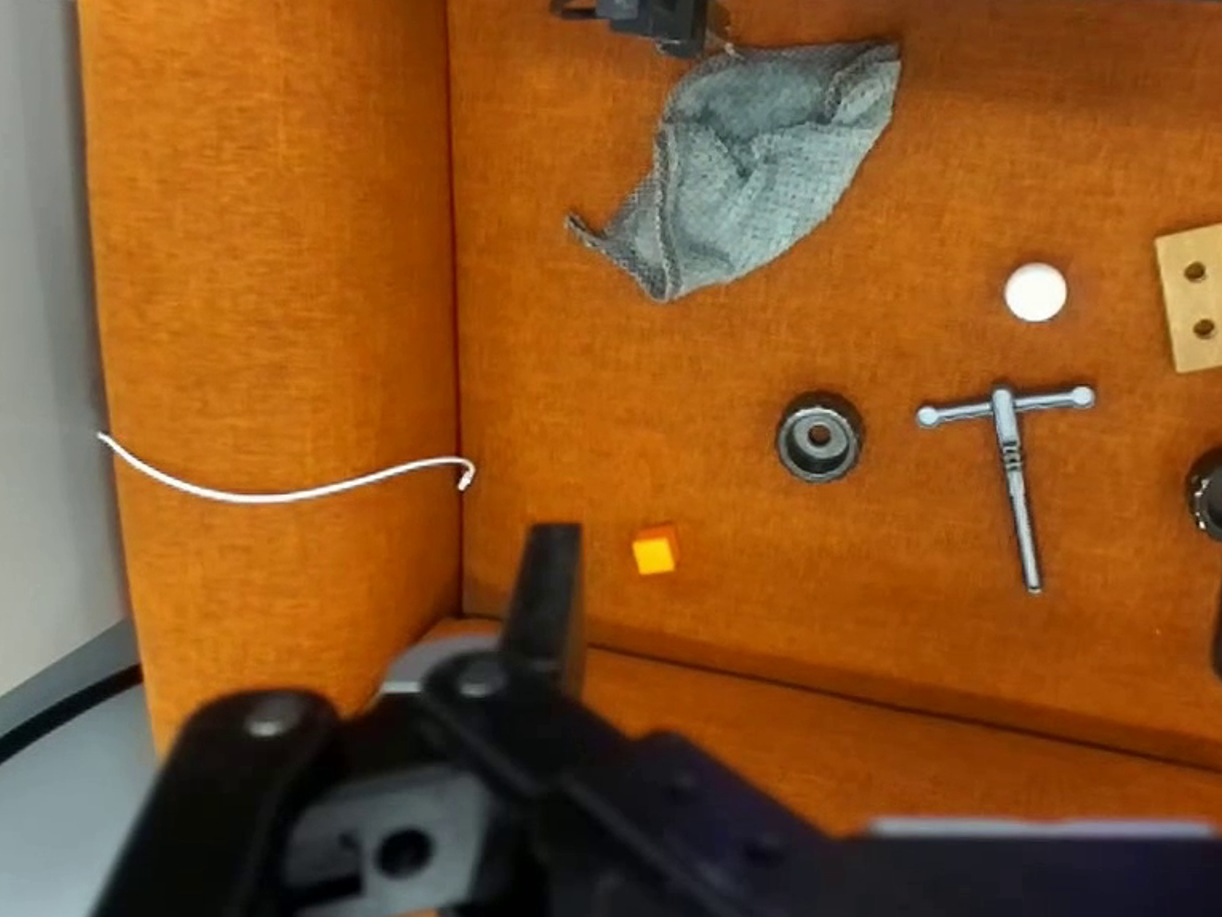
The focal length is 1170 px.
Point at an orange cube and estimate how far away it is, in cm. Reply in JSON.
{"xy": [656, 549], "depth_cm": 88.4}
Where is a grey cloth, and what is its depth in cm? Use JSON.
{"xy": [762, 165], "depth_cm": 74.9}
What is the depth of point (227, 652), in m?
0.852
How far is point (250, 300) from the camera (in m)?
0.764
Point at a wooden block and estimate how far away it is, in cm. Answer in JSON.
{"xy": [1200, 298], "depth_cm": 72.9}
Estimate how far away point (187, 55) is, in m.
0.714
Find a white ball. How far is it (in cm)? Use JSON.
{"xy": [1034, 295], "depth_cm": 73.7}
